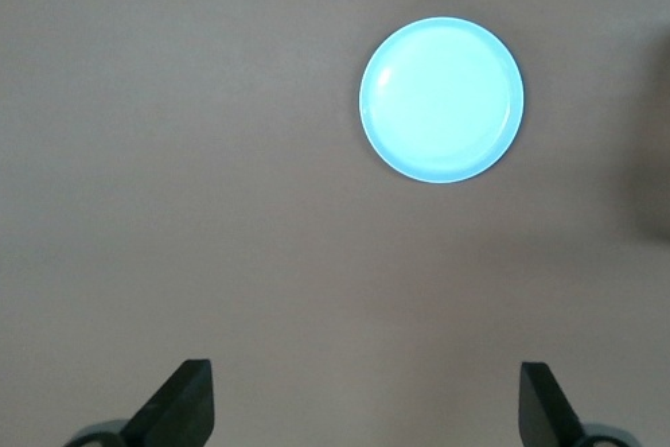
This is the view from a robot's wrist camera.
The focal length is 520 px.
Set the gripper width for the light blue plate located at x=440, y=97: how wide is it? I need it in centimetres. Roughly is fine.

about 18 centimetres

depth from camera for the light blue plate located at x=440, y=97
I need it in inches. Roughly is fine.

about 24 inches

